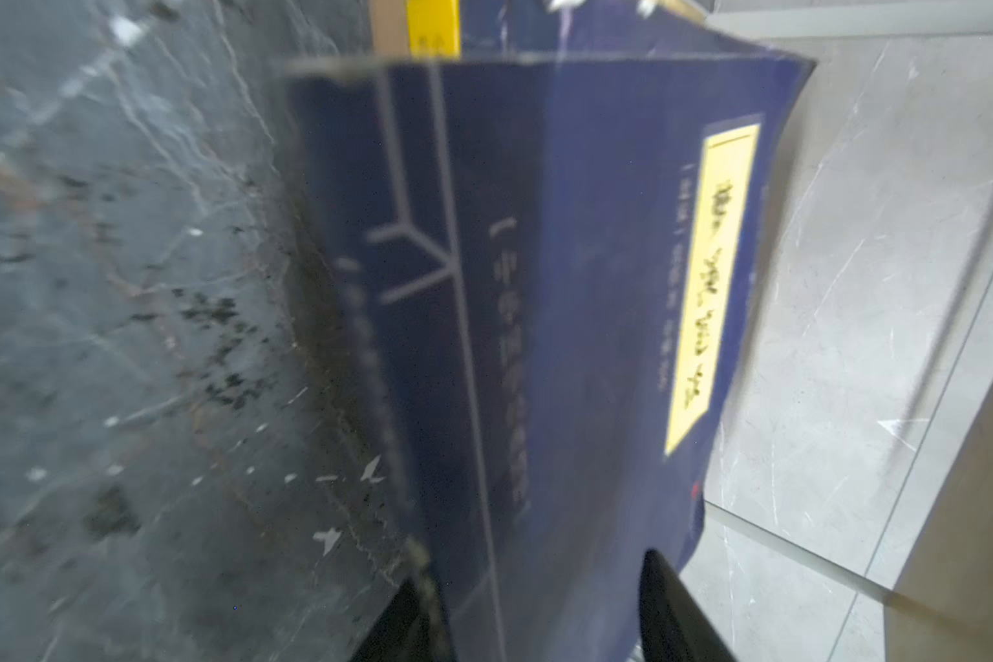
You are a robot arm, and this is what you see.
Can you tell me how I should move the hand, sideways, vertically and forward or back, to get to the yellow label located at (434, 14)?
Left: 24 millimetres / up: 100 millimetres / forward: 38 millimetres
